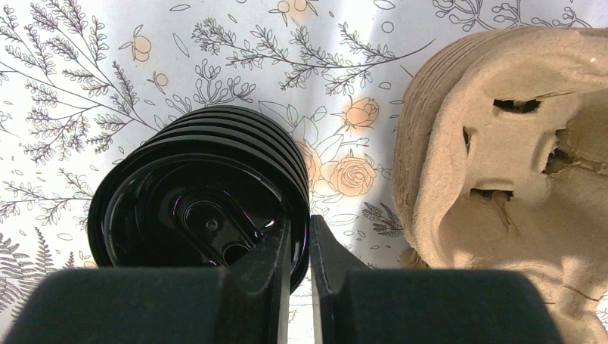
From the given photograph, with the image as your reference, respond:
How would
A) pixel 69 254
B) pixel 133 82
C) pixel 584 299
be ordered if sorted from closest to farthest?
pixel 584 299, pixel 133 82, pixel 69 254

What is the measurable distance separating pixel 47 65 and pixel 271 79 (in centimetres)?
12.9

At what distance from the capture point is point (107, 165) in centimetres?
20.6

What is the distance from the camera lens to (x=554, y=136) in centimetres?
15.0

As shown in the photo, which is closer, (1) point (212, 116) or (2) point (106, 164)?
(1) point (212, 116)

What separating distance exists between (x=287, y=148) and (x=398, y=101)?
7.2 cm

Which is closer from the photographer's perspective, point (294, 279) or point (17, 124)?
point (294, 279)

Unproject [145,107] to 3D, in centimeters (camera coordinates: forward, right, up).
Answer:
(19.3, -9.4, 3.8)

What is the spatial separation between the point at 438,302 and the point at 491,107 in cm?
14.4

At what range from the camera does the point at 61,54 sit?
0.604 ft

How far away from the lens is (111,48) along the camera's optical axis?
18.2 centimetres

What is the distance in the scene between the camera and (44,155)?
205 millimetres

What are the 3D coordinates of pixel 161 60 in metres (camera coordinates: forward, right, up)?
(0.183, -0.080, 0.062)

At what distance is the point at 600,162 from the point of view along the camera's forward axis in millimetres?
136

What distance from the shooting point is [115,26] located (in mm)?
178

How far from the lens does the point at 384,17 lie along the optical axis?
0.171 m

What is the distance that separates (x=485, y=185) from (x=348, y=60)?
0.320 feet
